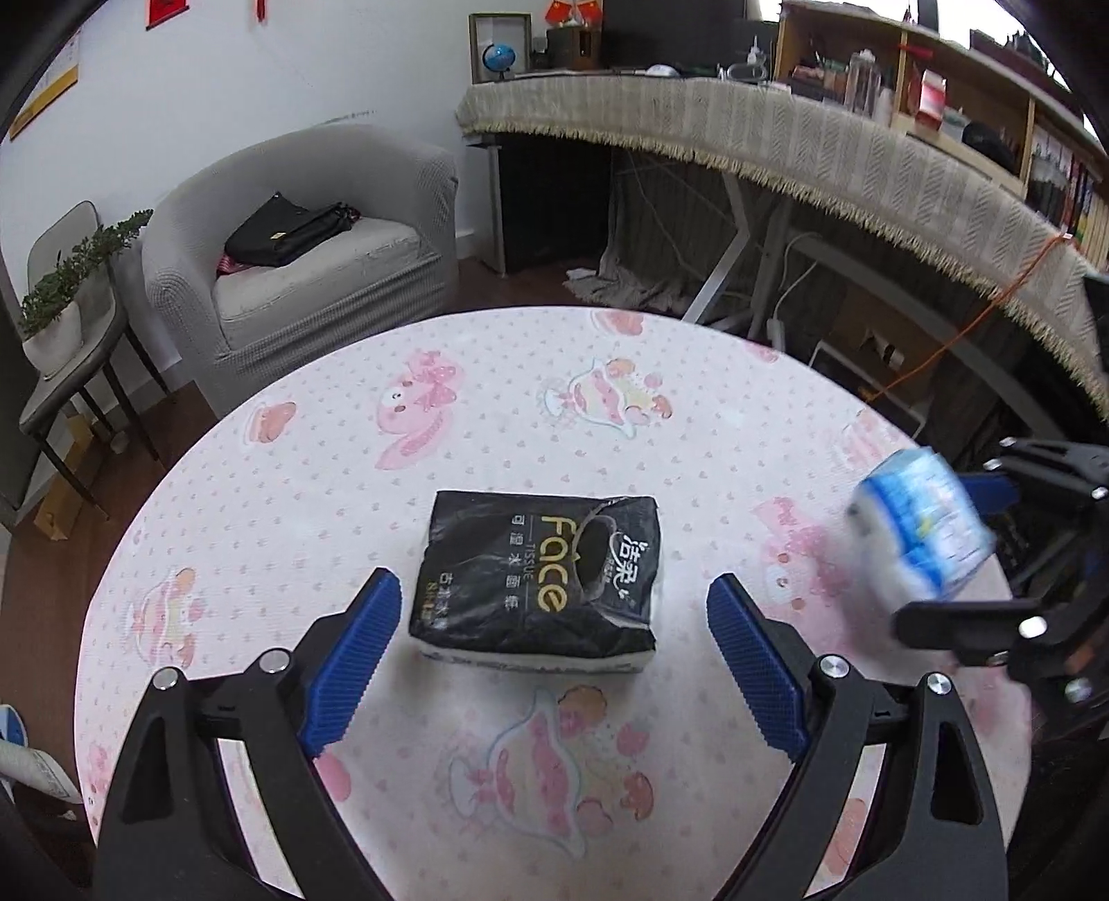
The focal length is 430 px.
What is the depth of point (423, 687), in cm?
11.9
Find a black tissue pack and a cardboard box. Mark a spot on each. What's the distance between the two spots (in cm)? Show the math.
Black tissue pack: at (540, 583), depth: about 11.6 cm
Cardboard box: at (887, 345), depth: about 74.9 cm
Gap in the image plane: about 85.6 cm
Depth gap = 74.9 - 11.6 = 63.3 cm
Distance = sqrt(gap in the image plane^2 + depth gap^2) = sqrt(85.6^2 + 63.3^2) = 106.5 cm
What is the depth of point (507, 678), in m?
0.122
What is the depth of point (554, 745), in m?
0.107
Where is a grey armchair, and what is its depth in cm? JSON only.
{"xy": [244, 330], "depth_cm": 64.2}
